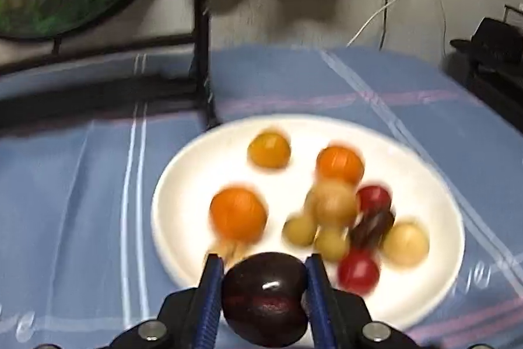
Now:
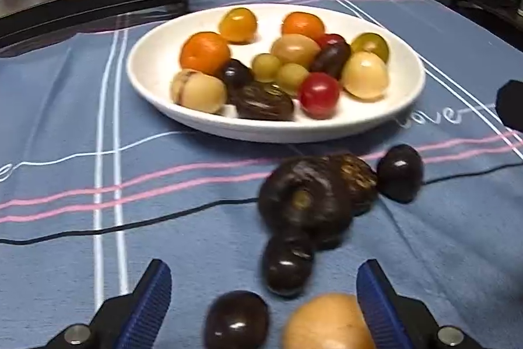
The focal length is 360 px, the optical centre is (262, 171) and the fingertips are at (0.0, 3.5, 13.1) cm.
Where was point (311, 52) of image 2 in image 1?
[350, 210]
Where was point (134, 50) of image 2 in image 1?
[158, 188]
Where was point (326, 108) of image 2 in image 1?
[364, 292]
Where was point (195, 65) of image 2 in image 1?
[228, 228]
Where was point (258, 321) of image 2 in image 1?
out of view
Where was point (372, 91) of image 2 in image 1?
[412, 258]
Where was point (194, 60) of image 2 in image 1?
[226, 223]
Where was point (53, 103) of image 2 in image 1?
[71, 232]
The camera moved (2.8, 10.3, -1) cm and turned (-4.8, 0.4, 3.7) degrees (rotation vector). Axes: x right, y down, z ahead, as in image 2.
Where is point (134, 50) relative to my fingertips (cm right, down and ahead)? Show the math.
In image 1: (158, 188)
Lens distortion: too large to triangulate
Depth ≈ 28.8 cm
Right of the camera ≈ -11.2 cm
Down from the camera ≈ -10.6 cm
From the fingertips = (right, down, depth) - fingertips = (-11.2, -10.6, 28.8) - (0.0, 3.5, 13.1) = (-11.2, -14.1, 15.7) cm
Would closing now pinch that exact spot? no
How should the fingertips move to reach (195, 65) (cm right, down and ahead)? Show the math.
In image 1: (228, 228)
Lens distortion: small
Without the rotation = (228, 228) rotated by (4.8, -0.4, -3.7) degrees = (229, 200)
Parallax in y = 200 - 65 = 135 px
Pixels from centre = 200 - 171 = 29 px
Depth = (focal length × move down - pixels from centre × move ahead) / parallax = (360 × 10.3 - 29 × (-1)) / 135 = (3708 - (-29)) / 135 = 3737 / 135 = 27.7 cm
Right of the camera ≈ -5.3 cm
Down from the camera ≈ -8.5 cm
From the fingertips = (right, down, depth) - fingertips = (-5.3, -8.5, 27.7) - (0.0, 3.5, 13.1) = (-5.3, -12.0, 14.6) cm
Would closing now pinch that exact spot? no
